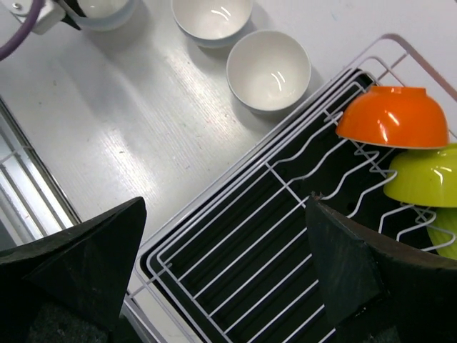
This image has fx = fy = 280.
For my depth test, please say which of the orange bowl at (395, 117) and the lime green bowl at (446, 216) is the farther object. Between the lime green bowl at (446, 216) and the orange bowl at (395, 117), the one that lies farther from the camera is the lime green bowl.
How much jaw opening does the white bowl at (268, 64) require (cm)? The white bowl at (268, 64) has a width of 11.6 cm.
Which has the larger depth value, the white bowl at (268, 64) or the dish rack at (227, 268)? Looking at the white bowl at (268, 64) and the dish rack at (227, 268), the one further back is the white bowl.
